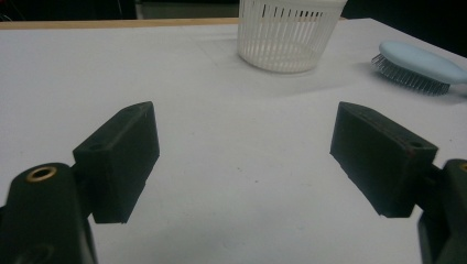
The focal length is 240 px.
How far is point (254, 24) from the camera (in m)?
0.291
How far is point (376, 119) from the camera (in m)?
0.085
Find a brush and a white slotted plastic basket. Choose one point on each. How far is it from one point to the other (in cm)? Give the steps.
Brush: at (412, 66), depth ≈ 30.5 cm
White slotted plastic basket: at (285, 26), depth ≈ 27.9 cm
Gap in the image plane ≈ 17.4 cm
Depth gap = 30.5 - 27.9 = 2.6 cm
Straight-line distance = sqrt(gap in the image plane^2 + depth gap^2) = sqrt(17.4^2 + 2.6^2) = 17.6 cm
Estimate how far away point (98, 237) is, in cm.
13.4
